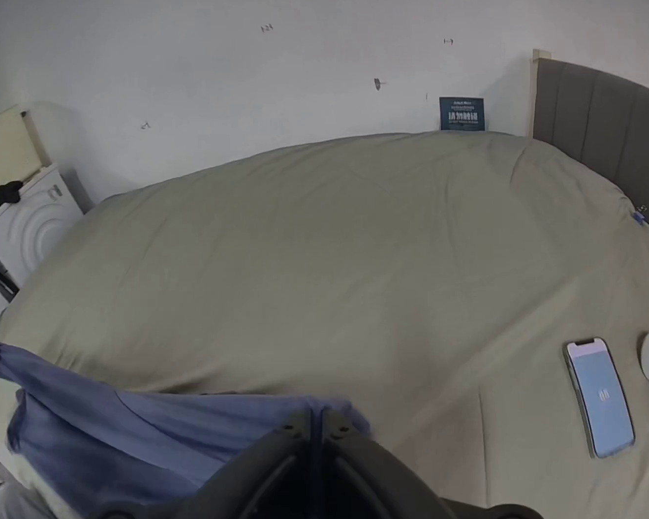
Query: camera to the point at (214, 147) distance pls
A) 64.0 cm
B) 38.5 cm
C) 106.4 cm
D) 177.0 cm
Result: C
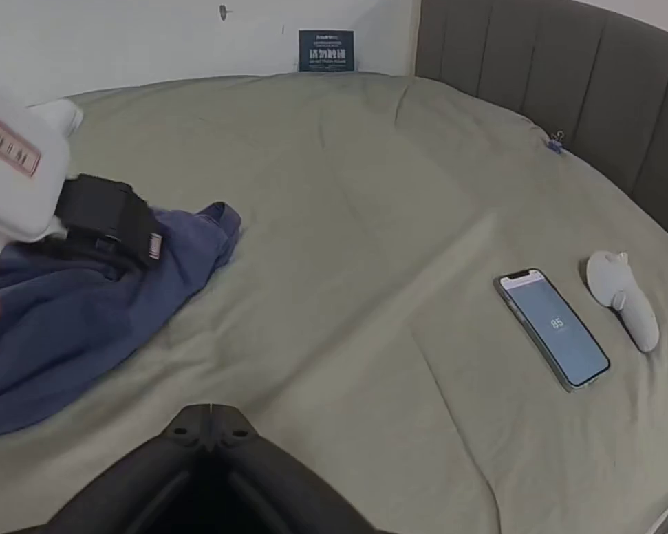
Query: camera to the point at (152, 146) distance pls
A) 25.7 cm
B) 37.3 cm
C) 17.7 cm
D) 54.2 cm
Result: D
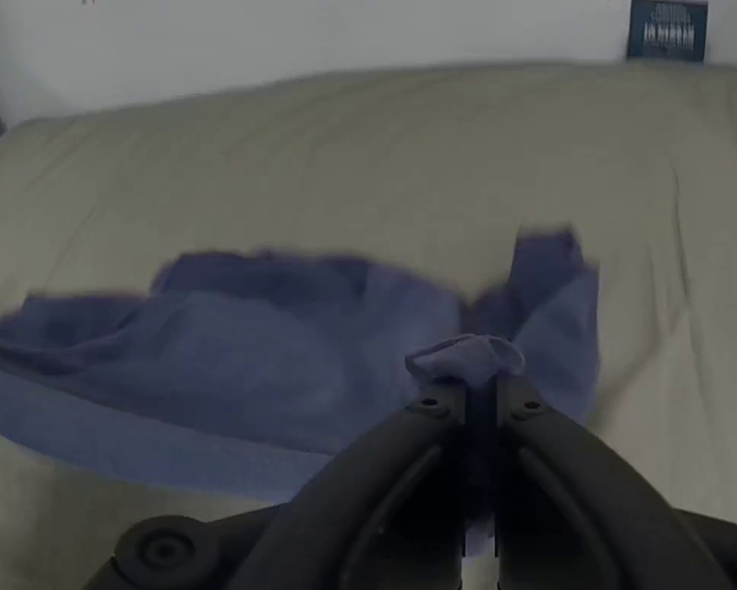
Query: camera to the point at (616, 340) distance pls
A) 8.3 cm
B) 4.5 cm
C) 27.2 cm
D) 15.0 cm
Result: C
